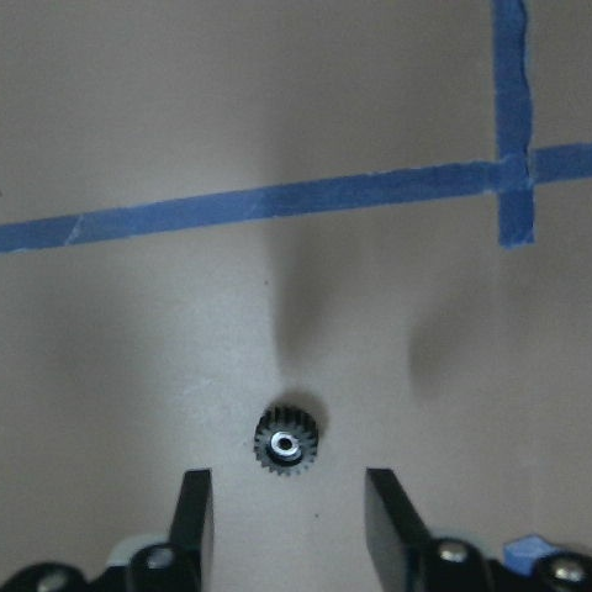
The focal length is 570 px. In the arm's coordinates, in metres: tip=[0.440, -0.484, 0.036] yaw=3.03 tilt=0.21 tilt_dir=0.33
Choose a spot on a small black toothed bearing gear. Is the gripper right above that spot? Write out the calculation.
Small black toothed bearing gear: at (285, 437)
Where the gripper would land: (300, 443)
Offset right in the image: about -0.005 m
Offset up in the image: about 0.002 m
Image right, in the arm's axes = (cos(yaw), sin(yaw)) = (cos(3.03), sin(3.03)) = (-0.994, 0.111)
Image up, in the arm's axes = (-sin(yaw), cos(yaw)) = (-0.111, -0.994)
Move = offset right * image right + offset up * image up = -0.005 * (-0.994, 0.111) + 0.002 * (-0.111, -0.994) = (0.005, -0.003) m
Goal = tip + move = (0.440, -0.484) + (0.005, -0.003) = (0.445, -0.487) m
Length of the move = sqrt(0.005^2 + (-0.003)^2) = 0.006 m
Lined up (within 0.02 m)? 0.006 < 0.02, so yes
